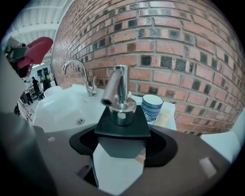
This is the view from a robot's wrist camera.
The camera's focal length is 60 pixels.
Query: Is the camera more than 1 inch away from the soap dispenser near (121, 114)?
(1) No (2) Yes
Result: 2
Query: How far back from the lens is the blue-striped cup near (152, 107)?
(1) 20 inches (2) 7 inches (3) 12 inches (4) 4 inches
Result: 2
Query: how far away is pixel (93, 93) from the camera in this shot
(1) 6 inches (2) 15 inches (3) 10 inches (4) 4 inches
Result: 2
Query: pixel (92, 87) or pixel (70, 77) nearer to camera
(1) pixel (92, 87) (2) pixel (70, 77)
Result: 1
